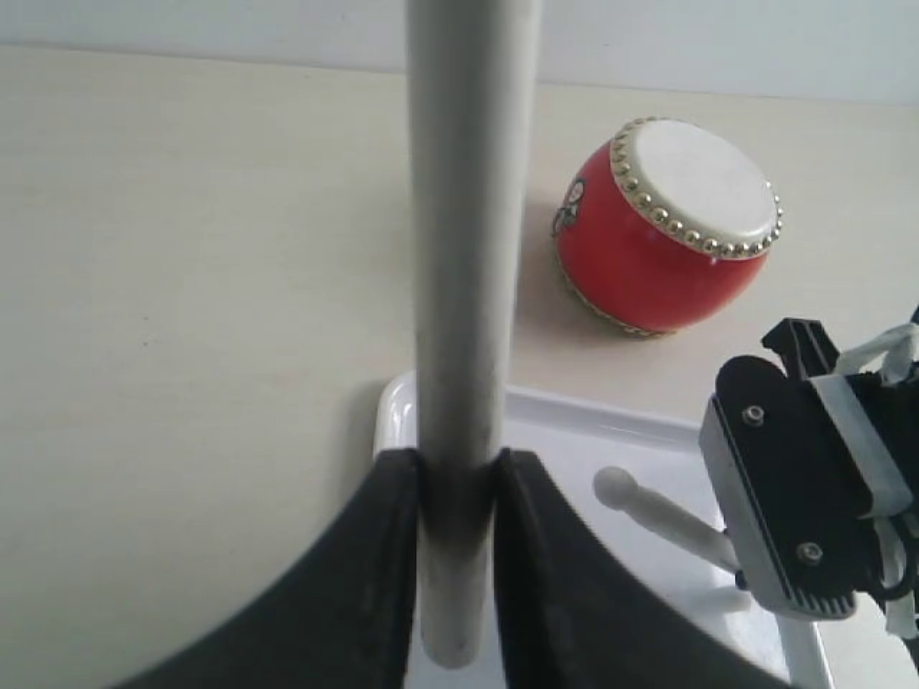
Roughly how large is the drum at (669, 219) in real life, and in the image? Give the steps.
Actual span ~ 15.0 cm
Opposite edges: (586, 303), (738, 151)
Apparent span = sqrt((738 - 586)**2 + (303 - 151)**2) = 215 px
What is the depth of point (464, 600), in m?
0.124
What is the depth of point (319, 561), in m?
0.081
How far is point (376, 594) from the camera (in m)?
0.075
